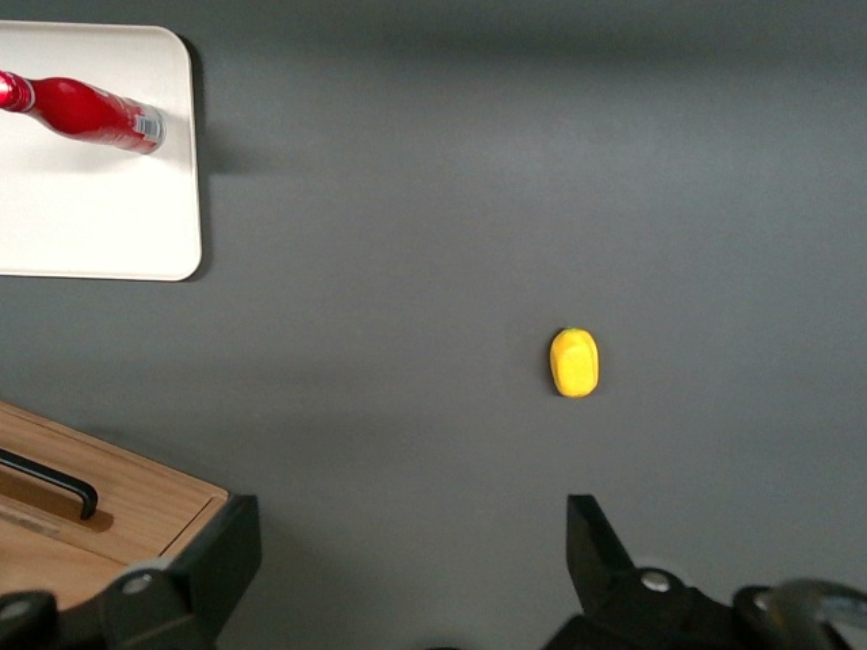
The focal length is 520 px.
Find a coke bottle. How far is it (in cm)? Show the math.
Location: (81, 109)
Edge pixels: (74, 139), (87, 84)
Size in pixels = √((87 − 74)² + (139 − 84)²) = 57 px
Physical size ≈ 5.0 cm
Distance = focal length × physical size / size in pixels = 520 × 5.0 / 57 = 45.6 cm
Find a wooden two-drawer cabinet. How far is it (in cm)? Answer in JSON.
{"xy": [103, 501], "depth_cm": 54.9}
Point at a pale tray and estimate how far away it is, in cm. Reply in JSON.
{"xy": [96, 218], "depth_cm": 58.4}
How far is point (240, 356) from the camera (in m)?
0.61
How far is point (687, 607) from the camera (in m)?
0.09
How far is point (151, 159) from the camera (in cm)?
57.0
